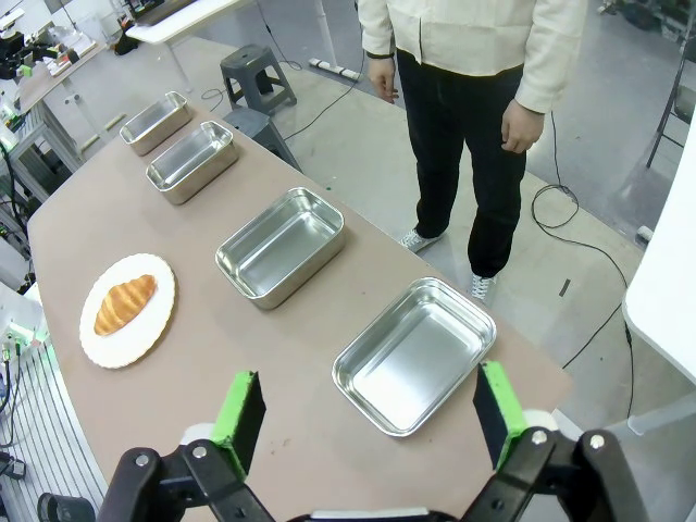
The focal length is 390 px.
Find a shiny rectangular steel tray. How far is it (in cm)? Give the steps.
Location: (419, 350)
Opposite edges: (360, 410), (468, 301)
Apparent size = √((468 - 360)² + (410 - 301)²) = 153 px
Actual size ≈ 18.8 cm
Distance = focal length × actual size / apparent size = 390 × 18.8 / 153 = 47.9 cm
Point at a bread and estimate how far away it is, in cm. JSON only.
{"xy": [126, 299], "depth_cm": 59.6}
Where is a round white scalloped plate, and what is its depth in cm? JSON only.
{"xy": [114, 350], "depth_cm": 57.2}
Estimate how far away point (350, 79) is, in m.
2.428
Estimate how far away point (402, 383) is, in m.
0.483
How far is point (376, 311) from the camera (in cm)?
54.1
